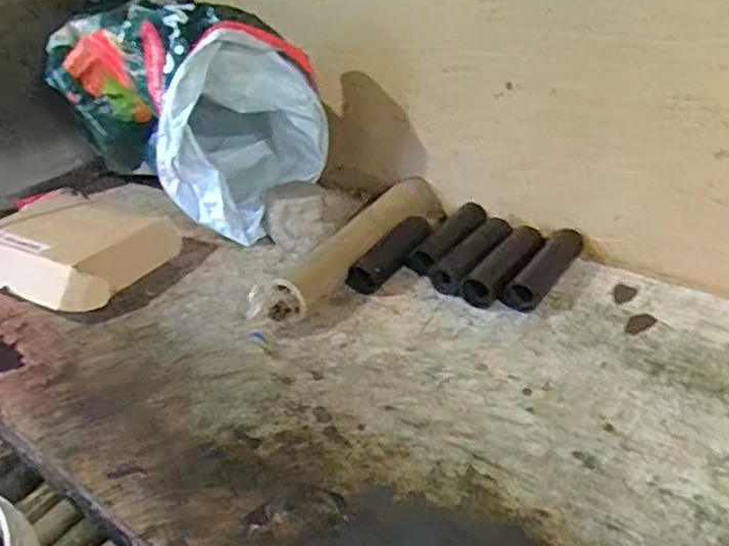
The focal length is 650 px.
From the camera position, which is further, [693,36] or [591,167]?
[591,167]

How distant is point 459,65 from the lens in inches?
41.90

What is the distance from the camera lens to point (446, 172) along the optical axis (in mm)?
1190

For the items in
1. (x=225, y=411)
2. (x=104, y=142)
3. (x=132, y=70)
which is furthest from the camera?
(x=104, y=142)

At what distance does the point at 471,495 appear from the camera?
27.27 inches

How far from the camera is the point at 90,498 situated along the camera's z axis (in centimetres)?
74.8

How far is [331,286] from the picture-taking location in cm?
102.9

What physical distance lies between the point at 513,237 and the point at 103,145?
32.35 inches

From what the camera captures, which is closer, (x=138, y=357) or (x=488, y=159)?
(x=138, y=357)

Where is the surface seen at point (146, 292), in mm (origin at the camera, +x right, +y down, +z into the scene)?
(-357, 32, 1066)

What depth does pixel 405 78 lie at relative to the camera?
45.48 inches

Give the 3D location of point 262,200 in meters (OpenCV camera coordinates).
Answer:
(-0.186, -0.132, 1.186)

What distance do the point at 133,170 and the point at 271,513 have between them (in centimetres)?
97.0

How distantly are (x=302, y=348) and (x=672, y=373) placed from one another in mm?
483

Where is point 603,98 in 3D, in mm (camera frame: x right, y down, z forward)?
(349, -254, 949)

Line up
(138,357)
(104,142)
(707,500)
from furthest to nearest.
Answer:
(104,142), (138,357), (707,500)

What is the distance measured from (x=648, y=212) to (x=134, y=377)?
2.544 feet

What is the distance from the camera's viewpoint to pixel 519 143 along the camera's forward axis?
107.4 cm

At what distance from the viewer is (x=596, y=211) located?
40.50 inches

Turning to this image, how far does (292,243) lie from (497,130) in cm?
39.8

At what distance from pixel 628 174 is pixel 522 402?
39.8 cm

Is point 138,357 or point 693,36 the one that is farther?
point 138,357

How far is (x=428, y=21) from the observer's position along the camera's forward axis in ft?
3.45
